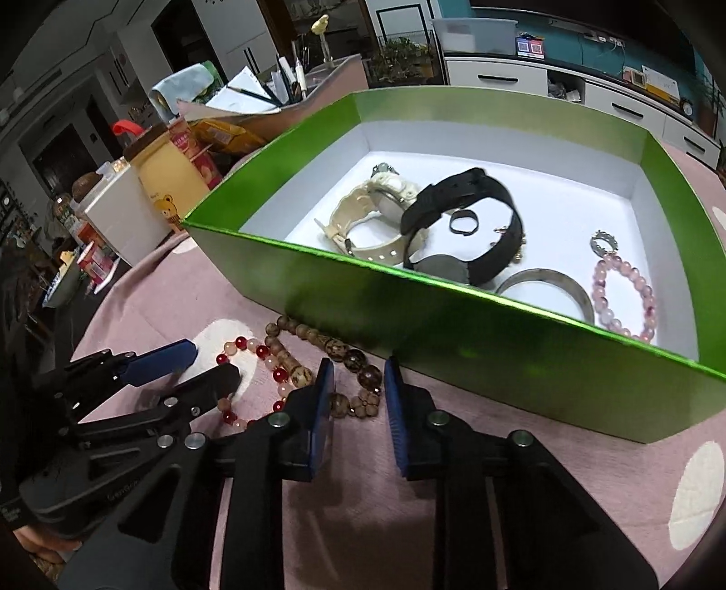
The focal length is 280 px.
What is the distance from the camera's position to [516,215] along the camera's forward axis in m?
0.103

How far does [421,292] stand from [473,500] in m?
0.053

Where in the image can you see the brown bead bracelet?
[345,359]

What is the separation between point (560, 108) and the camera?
0.134 m

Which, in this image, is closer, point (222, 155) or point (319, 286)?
point (319, 286)

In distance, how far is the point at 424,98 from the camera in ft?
0.637

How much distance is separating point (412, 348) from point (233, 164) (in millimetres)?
412

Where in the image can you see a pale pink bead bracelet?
(631, 291)

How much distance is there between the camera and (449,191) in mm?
104

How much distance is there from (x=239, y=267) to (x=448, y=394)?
122 millimetres

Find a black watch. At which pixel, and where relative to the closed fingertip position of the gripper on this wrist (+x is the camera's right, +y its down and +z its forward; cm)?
[458,195], offset (3.8, -7.6, -2.9)

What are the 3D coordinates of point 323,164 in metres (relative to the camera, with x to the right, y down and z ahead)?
(-0.031, -0.114, 0.225)

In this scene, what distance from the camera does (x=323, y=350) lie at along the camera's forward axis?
0.147 meters

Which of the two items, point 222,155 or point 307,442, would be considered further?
point 222,155

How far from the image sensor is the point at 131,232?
10.64 inches

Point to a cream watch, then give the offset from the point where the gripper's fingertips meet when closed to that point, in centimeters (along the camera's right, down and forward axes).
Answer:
(363, 213), offset (0.2, -9.3, 6.1)

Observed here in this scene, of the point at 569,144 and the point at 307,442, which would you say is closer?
the point at 307,442

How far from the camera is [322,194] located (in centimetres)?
23.5

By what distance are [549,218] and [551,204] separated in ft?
0.062

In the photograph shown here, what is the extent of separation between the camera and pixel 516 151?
7.44 inches

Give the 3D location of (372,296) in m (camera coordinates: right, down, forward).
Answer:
(0.004, 0.001, 0.087)

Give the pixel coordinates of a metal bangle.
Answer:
[545, 284]

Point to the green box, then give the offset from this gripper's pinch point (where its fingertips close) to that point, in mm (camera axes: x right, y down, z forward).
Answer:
[454,327], offset (26, -27, -53)
